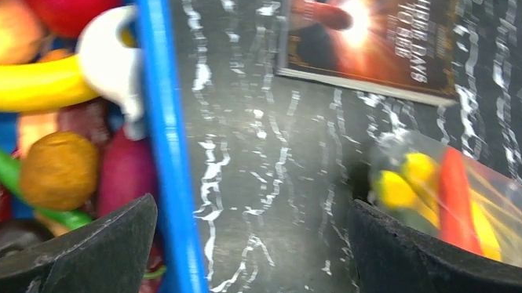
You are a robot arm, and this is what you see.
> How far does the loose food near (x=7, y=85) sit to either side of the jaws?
About 7.1 inches to the left, I think.
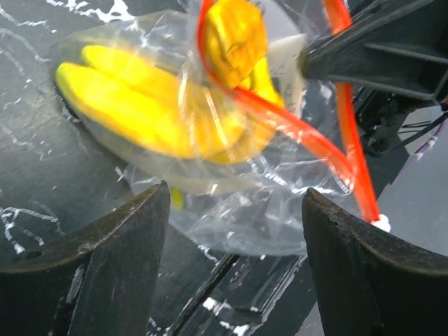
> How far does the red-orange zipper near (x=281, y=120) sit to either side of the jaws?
About 1.1 inches to the right, I think.
